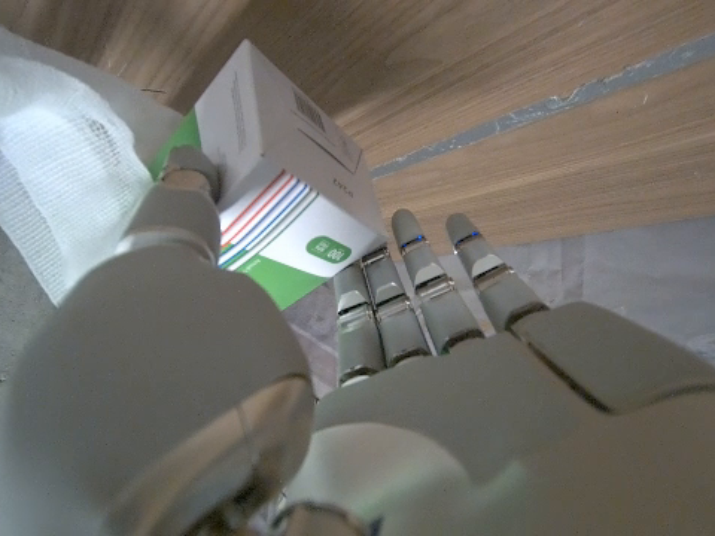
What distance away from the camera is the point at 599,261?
425mm

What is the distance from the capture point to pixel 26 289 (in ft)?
2.113

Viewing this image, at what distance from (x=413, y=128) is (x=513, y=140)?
0.089m

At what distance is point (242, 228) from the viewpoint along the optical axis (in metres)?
0.118

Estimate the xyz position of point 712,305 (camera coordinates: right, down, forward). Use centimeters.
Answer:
(37.8, 3.7, 34.4)

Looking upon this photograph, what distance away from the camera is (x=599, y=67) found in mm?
218

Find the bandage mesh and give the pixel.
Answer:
[36, 179]

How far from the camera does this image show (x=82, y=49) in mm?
253

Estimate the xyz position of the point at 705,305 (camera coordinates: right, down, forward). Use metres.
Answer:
(0.373, 0.038, 0.347)

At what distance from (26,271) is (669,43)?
37.18 inches

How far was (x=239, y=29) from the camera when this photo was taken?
22.2cm

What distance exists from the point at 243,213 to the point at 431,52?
0.591 feet

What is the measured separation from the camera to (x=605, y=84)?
0.229 metres

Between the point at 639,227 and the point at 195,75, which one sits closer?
the point at 195,75

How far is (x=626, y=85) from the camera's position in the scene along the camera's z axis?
228 millimetres

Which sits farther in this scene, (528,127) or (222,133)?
(528,127)

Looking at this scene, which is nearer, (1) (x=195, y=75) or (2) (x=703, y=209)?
(1) (x=195, y=75)

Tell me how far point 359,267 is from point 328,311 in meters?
0.591
